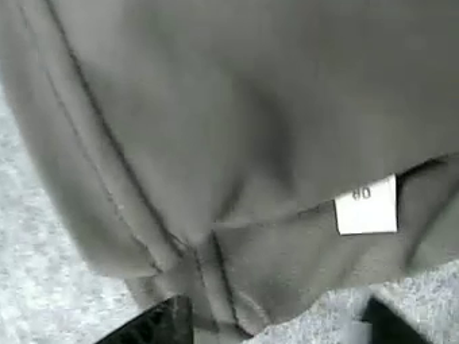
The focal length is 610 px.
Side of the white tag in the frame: right.
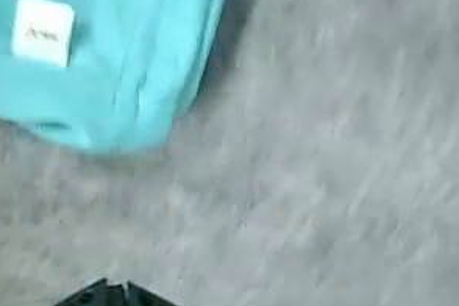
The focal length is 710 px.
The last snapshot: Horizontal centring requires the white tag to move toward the right.
